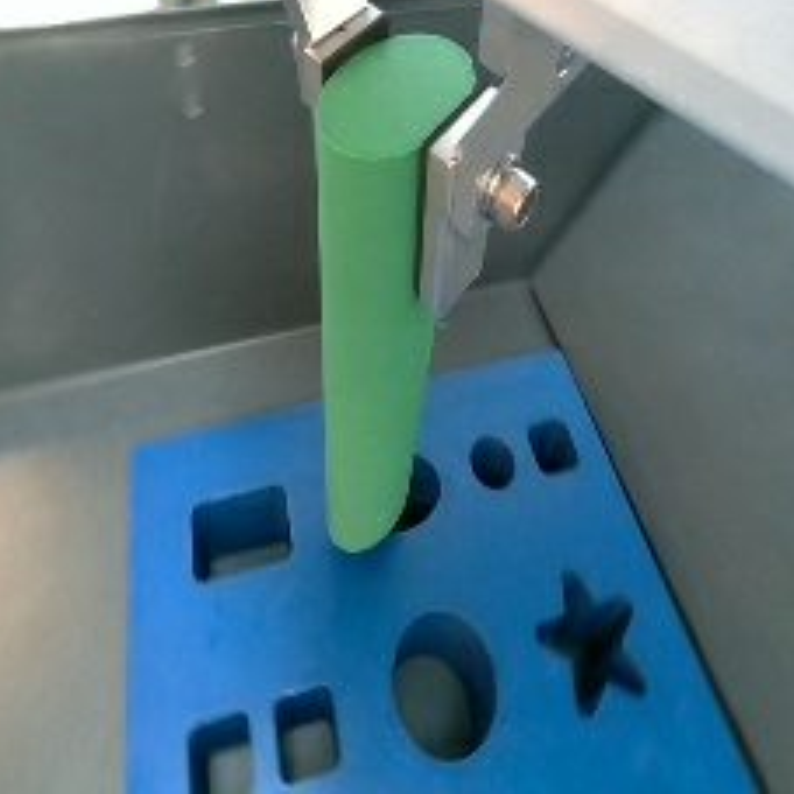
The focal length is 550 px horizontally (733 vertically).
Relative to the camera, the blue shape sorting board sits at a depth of 22.5 cm.
